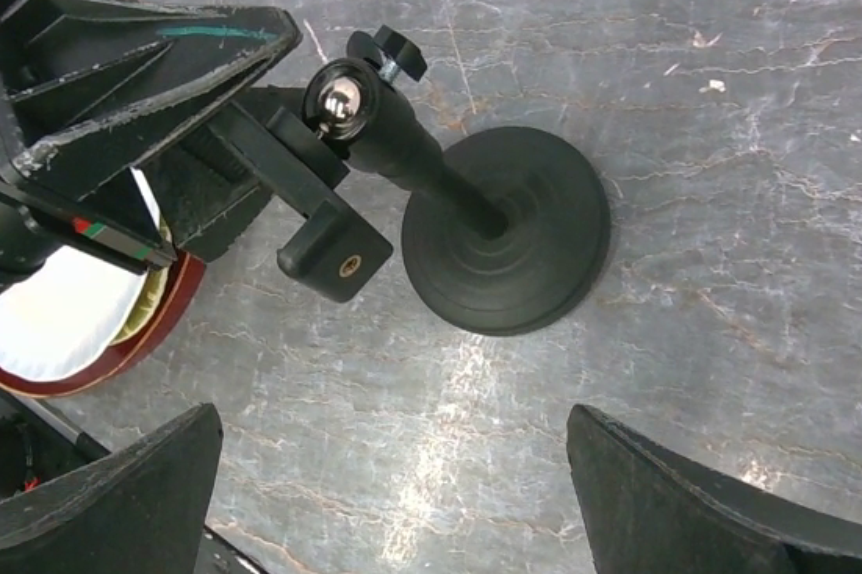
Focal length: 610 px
Give the distance from the end effector fingertips to the red plate at pixel 119,357. [centimeters] Round it. Answer: 32 cm
